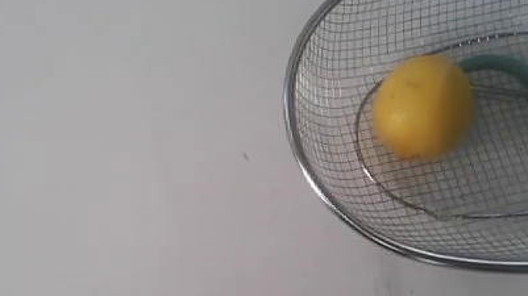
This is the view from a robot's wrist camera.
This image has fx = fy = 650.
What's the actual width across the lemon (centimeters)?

5.5 cm

